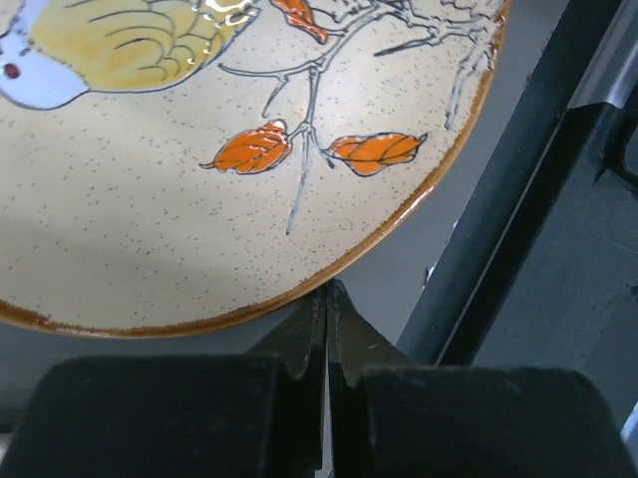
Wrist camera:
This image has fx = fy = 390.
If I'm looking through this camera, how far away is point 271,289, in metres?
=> approximately 0.126 metres
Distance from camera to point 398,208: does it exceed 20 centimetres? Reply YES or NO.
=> NO
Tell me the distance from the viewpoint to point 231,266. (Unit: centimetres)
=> approximately 12.3 centimetres
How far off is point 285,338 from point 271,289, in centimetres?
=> approximately 3.7 centimetres
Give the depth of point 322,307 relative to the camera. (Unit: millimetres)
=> approximately 116 millimetres
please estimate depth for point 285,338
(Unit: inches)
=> approximately 3.6 inches
